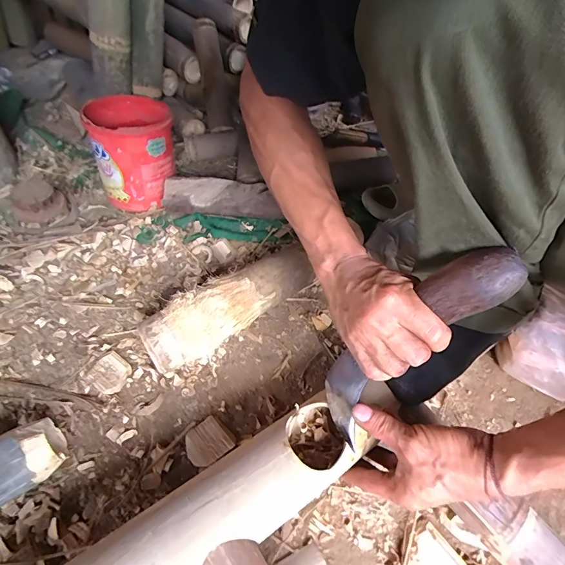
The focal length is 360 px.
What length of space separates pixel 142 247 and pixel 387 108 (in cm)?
49.1

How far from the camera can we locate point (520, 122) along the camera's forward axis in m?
0.177

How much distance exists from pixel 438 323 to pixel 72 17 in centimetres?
136.8

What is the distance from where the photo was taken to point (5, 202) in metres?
0.632

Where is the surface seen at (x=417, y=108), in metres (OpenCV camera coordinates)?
(0.068, -0.088, 0.180)

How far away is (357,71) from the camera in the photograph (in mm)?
300

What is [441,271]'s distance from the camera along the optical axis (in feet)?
0.971

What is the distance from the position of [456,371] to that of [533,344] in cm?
13.3

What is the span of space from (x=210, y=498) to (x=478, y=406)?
35.2 cm

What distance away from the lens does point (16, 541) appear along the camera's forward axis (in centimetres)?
33.7

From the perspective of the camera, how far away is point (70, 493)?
14.59 inches

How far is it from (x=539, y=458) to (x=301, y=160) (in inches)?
12.64

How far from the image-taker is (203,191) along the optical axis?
0.628 meters

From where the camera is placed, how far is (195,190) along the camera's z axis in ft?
2.045

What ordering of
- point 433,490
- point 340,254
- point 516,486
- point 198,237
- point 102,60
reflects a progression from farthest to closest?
point 102,60, point 198,237, point 340,254, point 433,490, point 516,486

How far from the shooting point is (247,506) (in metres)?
0.307

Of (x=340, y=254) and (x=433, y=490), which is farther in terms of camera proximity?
(x=340, y=254)

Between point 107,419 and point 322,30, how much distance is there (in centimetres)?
45.2

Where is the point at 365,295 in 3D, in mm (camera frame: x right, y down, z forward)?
(73, 12, 316)

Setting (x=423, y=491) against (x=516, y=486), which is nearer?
(x=516, y=486)

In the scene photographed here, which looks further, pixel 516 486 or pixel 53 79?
pixel 53 79

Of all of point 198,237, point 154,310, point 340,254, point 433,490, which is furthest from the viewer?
point 198,237

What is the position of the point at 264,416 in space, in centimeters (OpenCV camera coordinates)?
(-2.2, 16.2, 43.5)
